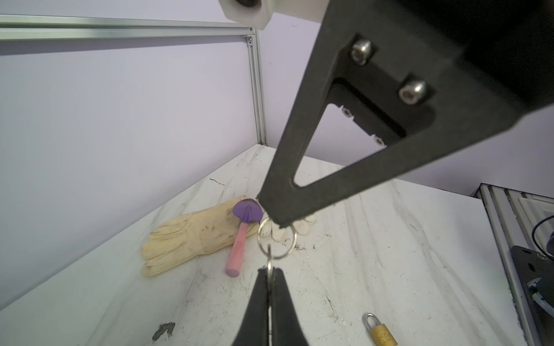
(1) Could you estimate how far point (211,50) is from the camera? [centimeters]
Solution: 58.2cm
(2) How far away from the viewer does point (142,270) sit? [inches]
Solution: 14.5in
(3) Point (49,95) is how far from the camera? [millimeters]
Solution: 344mm
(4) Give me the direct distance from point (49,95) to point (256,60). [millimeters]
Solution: 560mm
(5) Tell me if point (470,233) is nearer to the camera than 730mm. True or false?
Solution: true
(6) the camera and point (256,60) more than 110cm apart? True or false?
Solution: false
